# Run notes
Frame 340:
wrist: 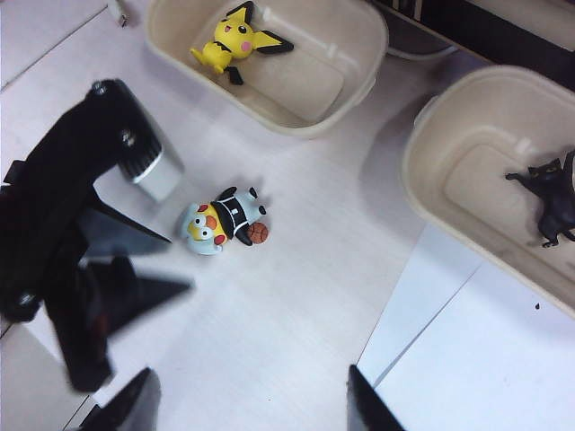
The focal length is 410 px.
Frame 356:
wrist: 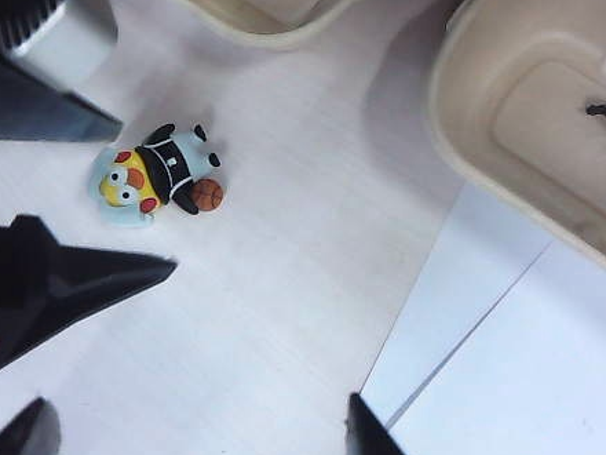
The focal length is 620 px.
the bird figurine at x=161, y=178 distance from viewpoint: 0.29 m
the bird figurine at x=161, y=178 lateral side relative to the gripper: Left
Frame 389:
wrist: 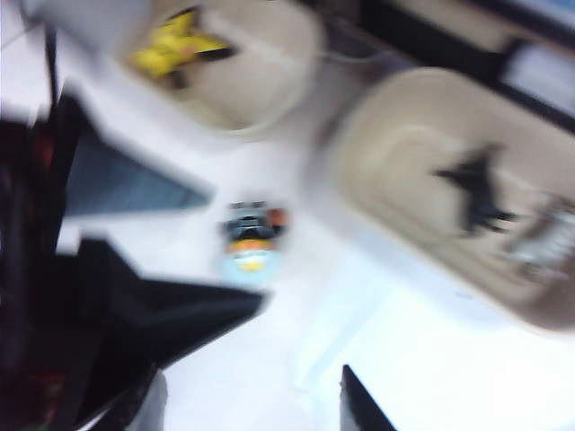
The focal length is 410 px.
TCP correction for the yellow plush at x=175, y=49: Left 0.10 m and up 0.02 m
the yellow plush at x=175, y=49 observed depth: 0.35 m
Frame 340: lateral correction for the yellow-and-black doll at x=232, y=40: Left
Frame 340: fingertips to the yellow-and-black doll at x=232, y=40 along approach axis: 0.30 m
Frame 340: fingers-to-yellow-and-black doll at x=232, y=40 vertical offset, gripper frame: Up 0.03 m
